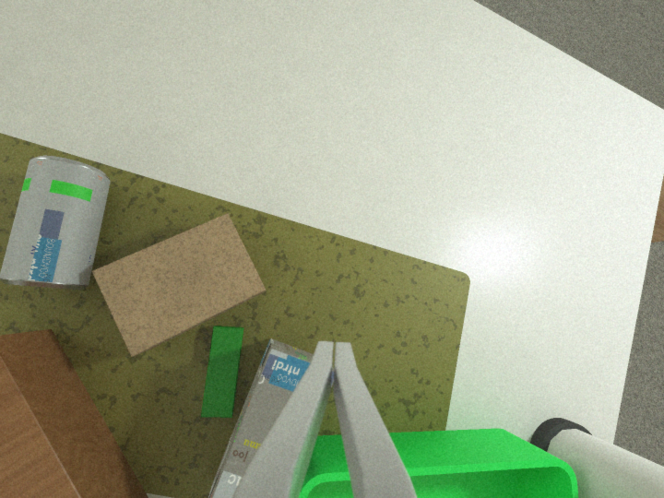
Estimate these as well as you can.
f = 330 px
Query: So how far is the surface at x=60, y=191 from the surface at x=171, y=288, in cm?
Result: 13.4
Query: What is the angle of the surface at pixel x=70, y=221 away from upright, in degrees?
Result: 48
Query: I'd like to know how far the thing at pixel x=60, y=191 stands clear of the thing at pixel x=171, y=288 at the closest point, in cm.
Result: 1.3
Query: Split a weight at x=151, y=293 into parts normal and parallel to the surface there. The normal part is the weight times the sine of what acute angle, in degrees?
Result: 90
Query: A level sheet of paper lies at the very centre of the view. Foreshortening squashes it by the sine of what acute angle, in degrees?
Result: 76
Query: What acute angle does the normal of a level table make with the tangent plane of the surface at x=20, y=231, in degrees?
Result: 67
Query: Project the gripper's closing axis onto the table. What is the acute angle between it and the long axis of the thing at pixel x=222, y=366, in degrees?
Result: 88
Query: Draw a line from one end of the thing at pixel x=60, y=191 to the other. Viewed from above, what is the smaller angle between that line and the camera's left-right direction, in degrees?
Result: 85
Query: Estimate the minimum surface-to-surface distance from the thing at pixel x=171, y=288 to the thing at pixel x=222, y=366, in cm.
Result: 0.8
